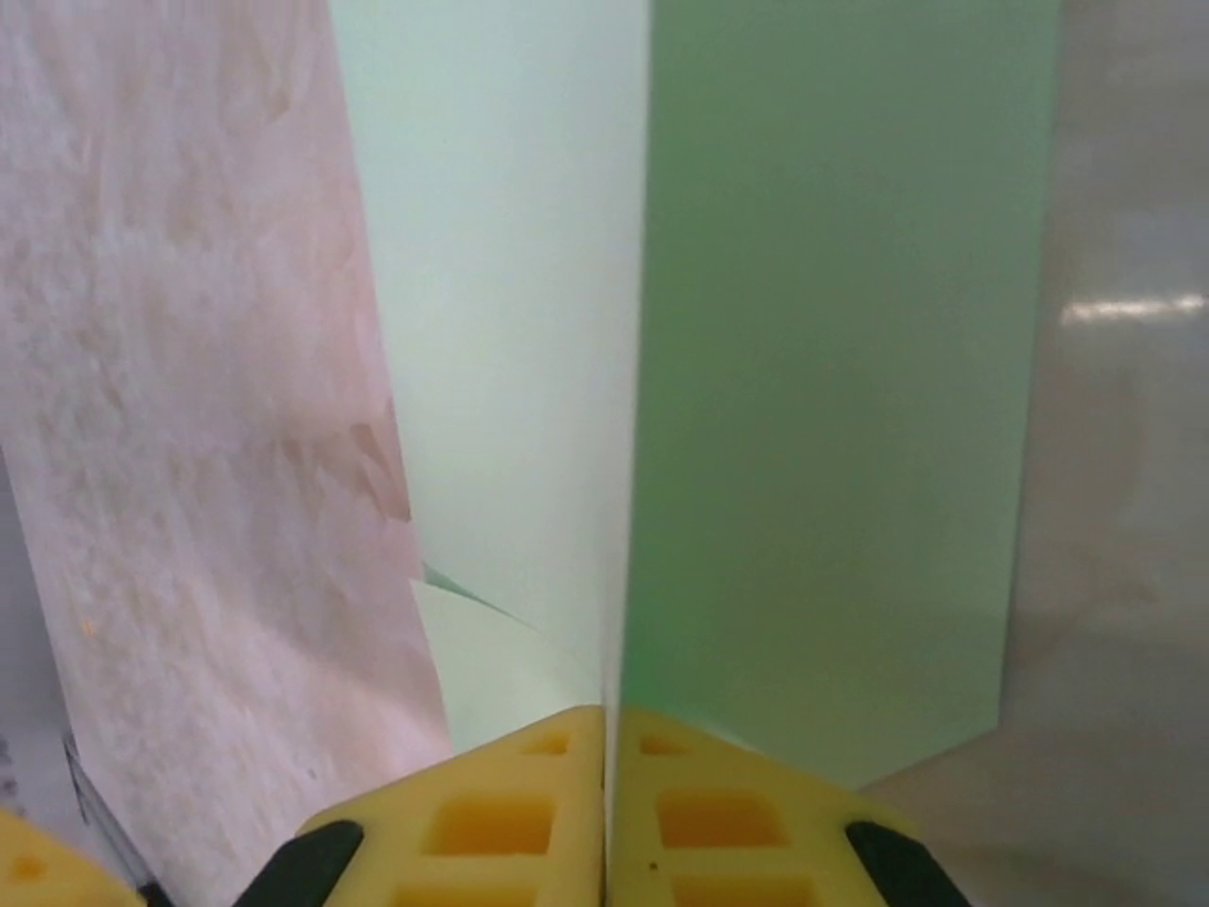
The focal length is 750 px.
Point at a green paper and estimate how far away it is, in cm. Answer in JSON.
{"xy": [851, 150], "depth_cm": 7.2}
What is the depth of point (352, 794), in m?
0.196
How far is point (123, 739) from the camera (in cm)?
40.4
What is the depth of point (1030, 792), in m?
0.075
